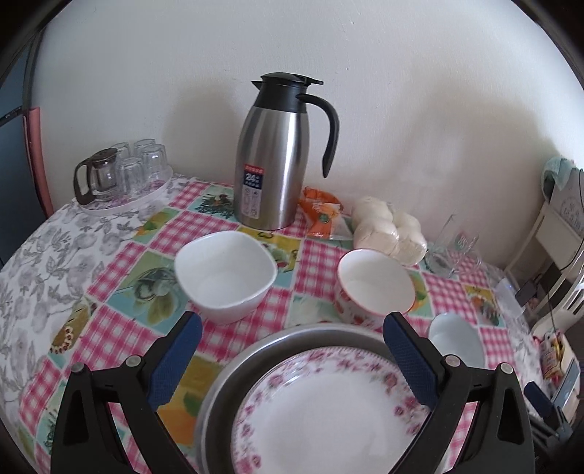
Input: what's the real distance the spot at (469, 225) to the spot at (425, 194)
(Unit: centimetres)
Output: Looks like 18.7 centimetres.
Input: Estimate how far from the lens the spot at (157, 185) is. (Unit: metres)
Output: About 0.447 metres from the camera.
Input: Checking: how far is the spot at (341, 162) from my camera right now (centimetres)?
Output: It's roughly 47.8 centimetres from the lens.
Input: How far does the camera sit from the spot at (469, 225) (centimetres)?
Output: Around 48.5 centimetres.
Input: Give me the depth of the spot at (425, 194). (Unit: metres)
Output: It's roughly 0.476 metres from the lens.
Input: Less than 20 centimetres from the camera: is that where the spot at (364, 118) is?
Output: No
